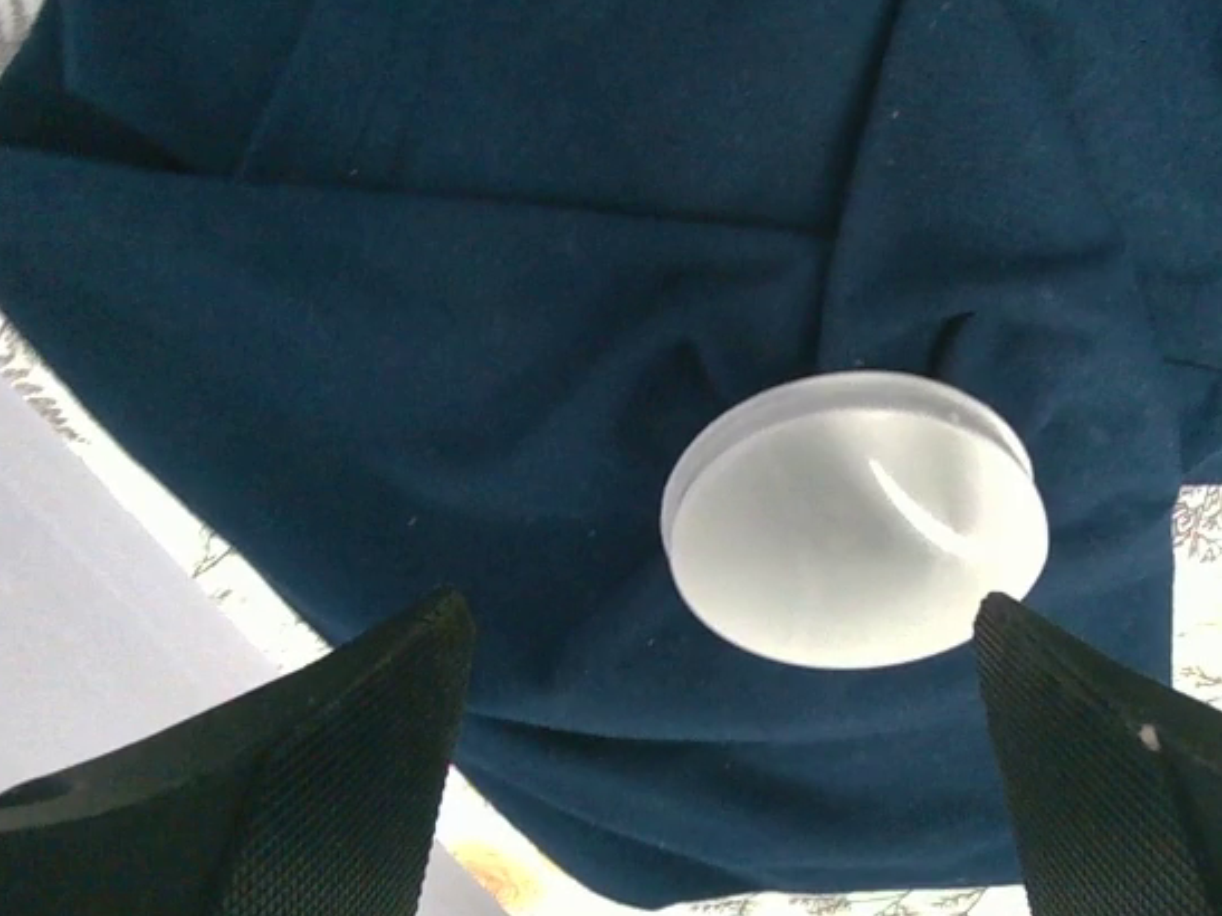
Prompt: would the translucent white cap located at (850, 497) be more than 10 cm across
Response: No.

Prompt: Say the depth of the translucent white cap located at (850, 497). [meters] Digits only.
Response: 0.151

